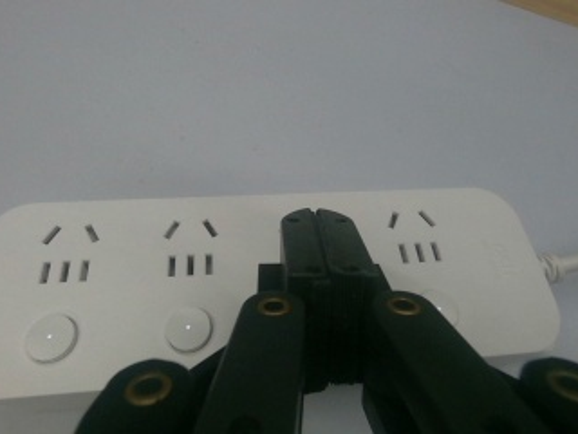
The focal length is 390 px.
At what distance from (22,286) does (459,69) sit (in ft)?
0.85

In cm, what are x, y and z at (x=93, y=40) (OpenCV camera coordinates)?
(-11.7, -10.6, 22.8)

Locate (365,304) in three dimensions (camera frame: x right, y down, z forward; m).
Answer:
(0.015, 0.017, 0.076)

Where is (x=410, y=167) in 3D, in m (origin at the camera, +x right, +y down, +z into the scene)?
(0.063, -0.026, 0.207)

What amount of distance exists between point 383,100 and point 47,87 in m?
0.19

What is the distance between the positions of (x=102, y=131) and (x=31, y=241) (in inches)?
3.31

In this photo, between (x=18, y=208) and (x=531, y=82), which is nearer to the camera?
(x=18, y=208)

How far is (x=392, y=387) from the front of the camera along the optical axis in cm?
6.5

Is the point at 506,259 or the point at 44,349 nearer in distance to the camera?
the point at 44,349

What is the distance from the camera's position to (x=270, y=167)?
0.20 m

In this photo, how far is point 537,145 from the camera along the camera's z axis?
0.23 metres

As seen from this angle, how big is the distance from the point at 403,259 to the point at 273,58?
153 mm

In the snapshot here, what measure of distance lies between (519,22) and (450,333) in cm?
30.1

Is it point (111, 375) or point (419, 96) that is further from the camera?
point (419, 96)

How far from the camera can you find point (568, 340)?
17.0 centimetres

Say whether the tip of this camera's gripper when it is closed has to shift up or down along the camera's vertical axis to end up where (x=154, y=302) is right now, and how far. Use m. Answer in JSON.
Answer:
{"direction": "down", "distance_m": 0.021}

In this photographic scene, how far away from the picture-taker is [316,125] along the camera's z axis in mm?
214

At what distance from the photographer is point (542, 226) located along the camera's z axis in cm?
19.8

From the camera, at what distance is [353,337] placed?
0.08 metres

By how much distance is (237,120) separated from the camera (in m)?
0.21

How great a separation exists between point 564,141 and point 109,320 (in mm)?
251

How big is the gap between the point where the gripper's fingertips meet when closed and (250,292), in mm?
31

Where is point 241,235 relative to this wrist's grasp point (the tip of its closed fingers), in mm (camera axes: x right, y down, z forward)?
(-21, 0, 28)

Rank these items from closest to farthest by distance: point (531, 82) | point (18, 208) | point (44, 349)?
point (44, 349), point (18, 208), point (531, 82)

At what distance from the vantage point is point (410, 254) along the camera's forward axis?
0.14 meters

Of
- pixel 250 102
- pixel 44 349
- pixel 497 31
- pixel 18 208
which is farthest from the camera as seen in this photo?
pixel 497 31

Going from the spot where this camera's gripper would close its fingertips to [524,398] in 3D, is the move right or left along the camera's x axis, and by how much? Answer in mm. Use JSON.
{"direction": "right", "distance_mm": 30}
